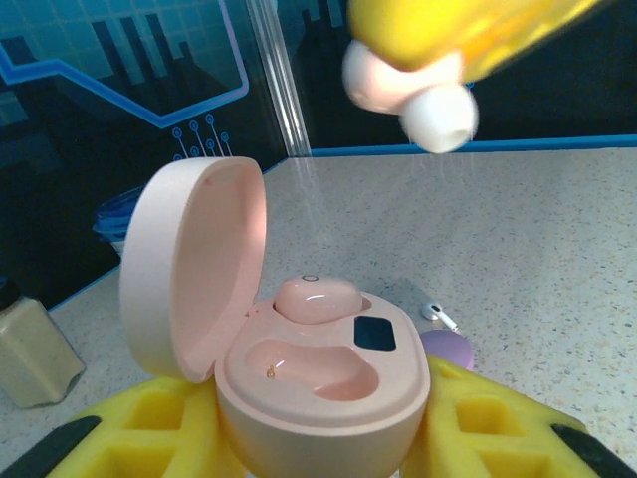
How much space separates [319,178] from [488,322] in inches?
16.28

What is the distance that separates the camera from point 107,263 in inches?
21.87

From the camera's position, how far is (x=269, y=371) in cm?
7.0

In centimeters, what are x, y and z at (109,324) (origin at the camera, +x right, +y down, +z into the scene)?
(-22.1, 9.1, 40.7)

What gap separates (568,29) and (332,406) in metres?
0.644

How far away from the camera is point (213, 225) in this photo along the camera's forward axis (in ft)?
0.272

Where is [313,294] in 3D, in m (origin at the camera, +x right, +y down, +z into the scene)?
(-0.001, 0.013, 0.088)

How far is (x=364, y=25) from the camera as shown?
0.063 meters

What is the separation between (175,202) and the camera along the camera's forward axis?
0.056m

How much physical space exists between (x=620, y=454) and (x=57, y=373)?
0.389m

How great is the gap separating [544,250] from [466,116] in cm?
33.2

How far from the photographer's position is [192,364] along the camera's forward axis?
6.4cm

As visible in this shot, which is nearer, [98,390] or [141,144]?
[98,390]

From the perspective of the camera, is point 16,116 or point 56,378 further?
point 16,116

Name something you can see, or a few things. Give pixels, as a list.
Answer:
- open pink charging case [328, 393]

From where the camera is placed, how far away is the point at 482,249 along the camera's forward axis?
0.369m

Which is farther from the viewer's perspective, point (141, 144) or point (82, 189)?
point (141, 144)

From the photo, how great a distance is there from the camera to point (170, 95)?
0.613m
